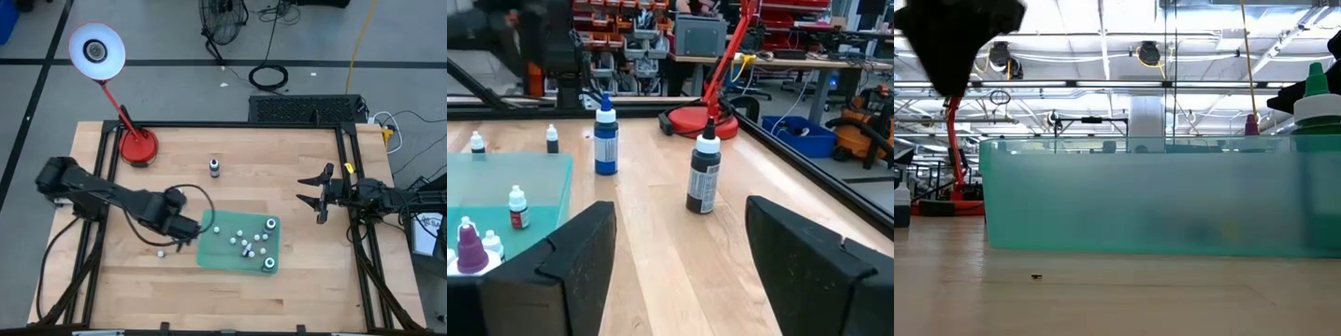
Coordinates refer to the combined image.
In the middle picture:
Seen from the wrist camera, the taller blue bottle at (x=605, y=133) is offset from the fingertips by 7 cm to the left.
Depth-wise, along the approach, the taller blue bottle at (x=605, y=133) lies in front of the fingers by 34 cm.
